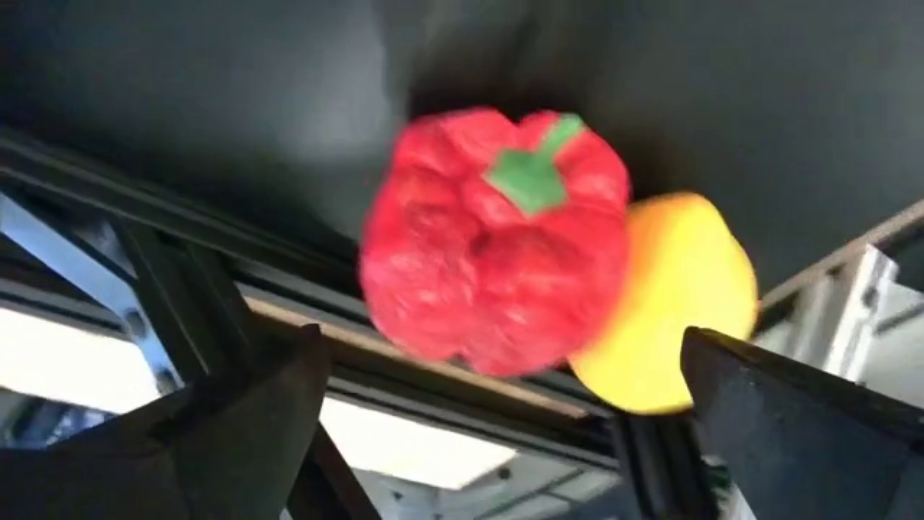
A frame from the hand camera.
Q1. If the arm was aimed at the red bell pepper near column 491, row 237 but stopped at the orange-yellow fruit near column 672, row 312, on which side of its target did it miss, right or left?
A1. Right

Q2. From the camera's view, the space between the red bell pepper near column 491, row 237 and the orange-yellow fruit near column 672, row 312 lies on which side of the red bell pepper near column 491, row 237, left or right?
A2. Right

